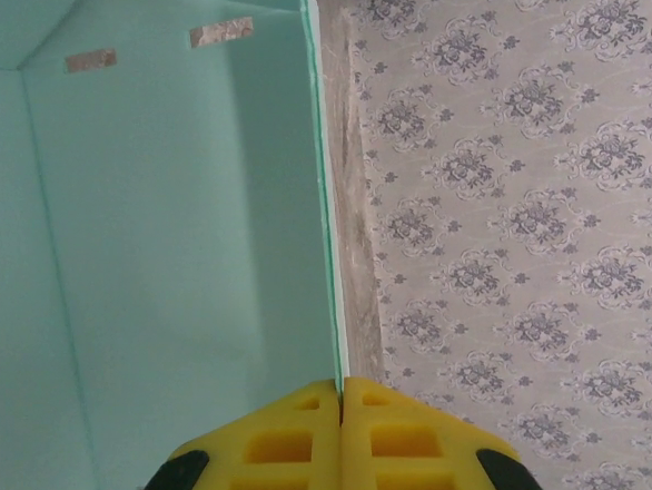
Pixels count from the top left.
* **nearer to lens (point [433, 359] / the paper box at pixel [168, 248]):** The paper box at pixel [168, 248]
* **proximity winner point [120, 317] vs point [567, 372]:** Point [120, 317]
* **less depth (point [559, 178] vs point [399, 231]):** Point [559, 178]
